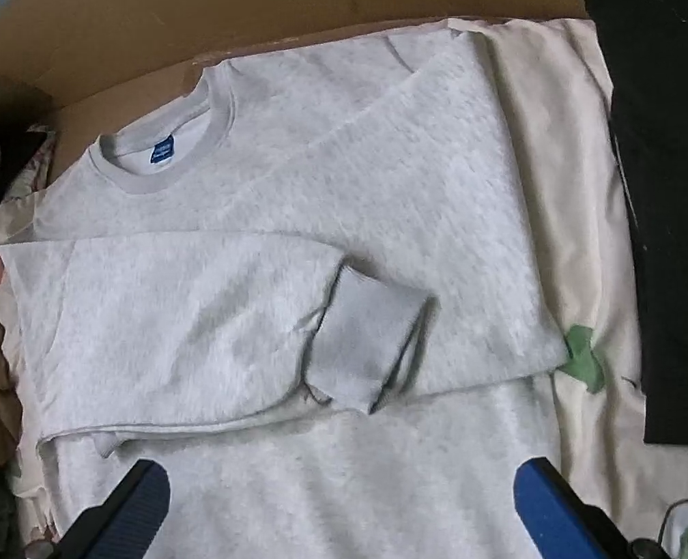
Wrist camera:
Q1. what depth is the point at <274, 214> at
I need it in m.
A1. 0.329 m

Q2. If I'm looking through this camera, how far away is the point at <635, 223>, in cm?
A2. 22.8 cm

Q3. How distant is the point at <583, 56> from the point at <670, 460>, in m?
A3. 0.311 m

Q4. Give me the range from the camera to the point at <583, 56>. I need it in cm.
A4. 26.3 cm

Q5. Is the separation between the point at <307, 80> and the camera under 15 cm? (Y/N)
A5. N

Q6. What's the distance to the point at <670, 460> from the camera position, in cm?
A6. 20.7 cm

